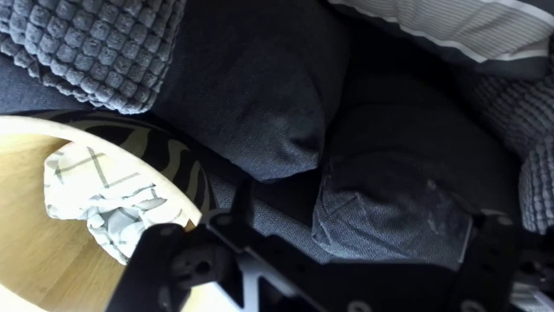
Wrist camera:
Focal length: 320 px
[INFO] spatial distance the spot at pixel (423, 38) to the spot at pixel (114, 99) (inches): 20.6
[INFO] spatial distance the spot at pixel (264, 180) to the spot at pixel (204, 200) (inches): 6.9
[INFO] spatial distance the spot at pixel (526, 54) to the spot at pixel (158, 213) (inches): 22.4
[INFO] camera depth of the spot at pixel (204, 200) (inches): 12.1
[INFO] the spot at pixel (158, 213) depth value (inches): 14.9
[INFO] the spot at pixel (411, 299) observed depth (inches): 3.3
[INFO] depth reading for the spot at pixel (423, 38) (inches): 21.8
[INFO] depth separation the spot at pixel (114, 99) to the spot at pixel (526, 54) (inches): 10.4
